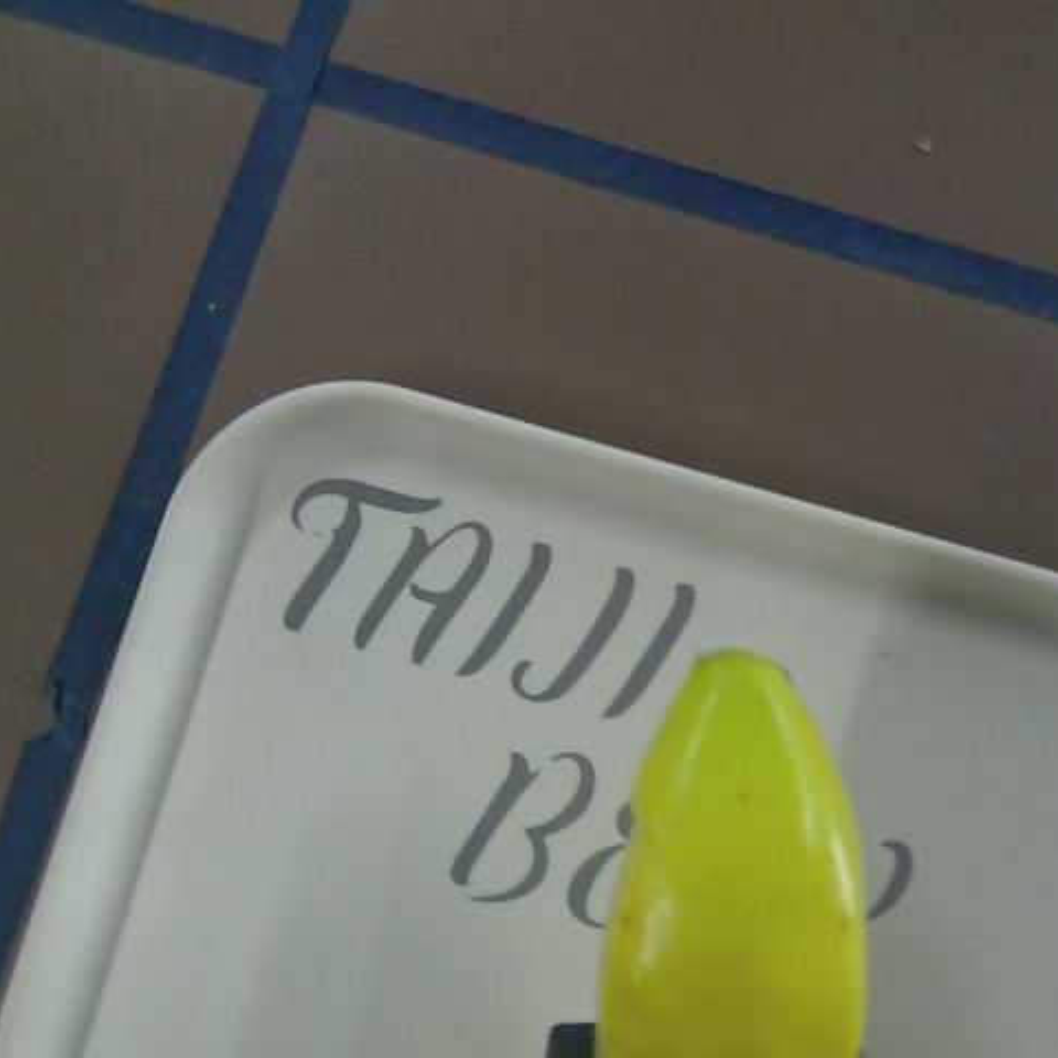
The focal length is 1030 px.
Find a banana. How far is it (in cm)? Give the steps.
Location: (735, 926)
Endpoints: (624, 855), (860, 855)
Size in the image = 860 − 624 = 236 px
Physical size ≈ 3.0 cm
Depth = focal length × physical size / size in the image = 1030 × 3.0 / 236 = 13.1 cm
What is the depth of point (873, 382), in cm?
20.4
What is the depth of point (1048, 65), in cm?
21.4
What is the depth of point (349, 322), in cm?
20.4
